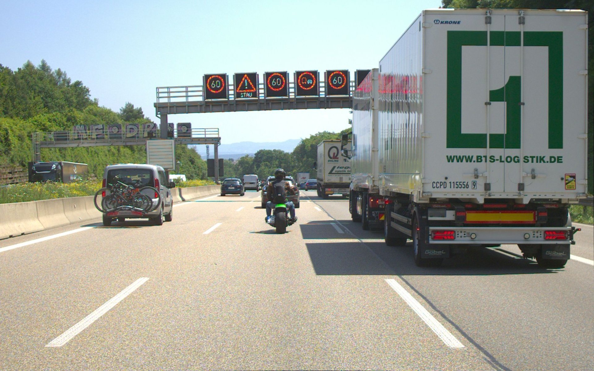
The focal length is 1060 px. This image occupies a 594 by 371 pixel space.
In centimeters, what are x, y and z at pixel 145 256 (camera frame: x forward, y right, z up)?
(1862, -262, -131)

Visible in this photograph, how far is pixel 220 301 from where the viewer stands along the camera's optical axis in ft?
40.4

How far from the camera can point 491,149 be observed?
51.0 ft

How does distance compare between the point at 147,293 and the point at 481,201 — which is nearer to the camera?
the point at 147,293

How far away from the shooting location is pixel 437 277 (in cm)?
1546

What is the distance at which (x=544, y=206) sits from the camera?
16215 millimetres

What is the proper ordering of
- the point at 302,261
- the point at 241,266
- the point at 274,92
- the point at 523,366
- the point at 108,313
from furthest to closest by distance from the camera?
the point at 274,92 > the point at 302,261 > the point at 241,266 > the point at 108,313 > the point at 523,366

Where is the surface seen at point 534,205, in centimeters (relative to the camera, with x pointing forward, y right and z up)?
(1617, 365, -36)

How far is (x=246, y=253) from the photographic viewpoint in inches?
768

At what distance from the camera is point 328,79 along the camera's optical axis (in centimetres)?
6613

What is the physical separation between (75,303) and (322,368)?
15.5ft

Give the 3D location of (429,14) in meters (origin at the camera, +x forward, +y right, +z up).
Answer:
(16.44, 2.09, 2.58)

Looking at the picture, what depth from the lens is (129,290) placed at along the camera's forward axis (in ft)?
43.9

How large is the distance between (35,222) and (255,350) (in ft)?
63.9

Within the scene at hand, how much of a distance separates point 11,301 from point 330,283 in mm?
4367

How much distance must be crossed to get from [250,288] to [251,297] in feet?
2.78

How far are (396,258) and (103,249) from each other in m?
5.79

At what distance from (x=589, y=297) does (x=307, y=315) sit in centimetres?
385

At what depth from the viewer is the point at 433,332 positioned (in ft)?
32.6

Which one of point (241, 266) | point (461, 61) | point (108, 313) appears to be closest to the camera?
point (108, 313)

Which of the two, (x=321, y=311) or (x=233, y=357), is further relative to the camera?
(x=321, y=311)

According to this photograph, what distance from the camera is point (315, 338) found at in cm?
958
